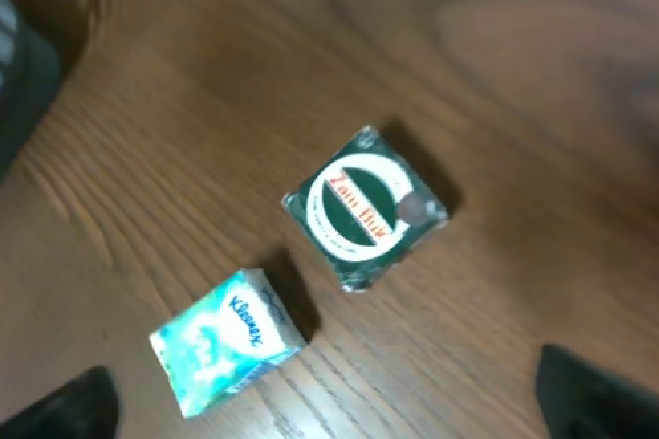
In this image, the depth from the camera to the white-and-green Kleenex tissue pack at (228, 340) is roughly 22 centimeters.
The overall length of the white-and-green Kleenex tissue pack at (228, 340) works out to 7 centimeters.
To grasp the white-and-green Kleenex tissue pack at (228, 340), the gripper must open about 5 centimeters.
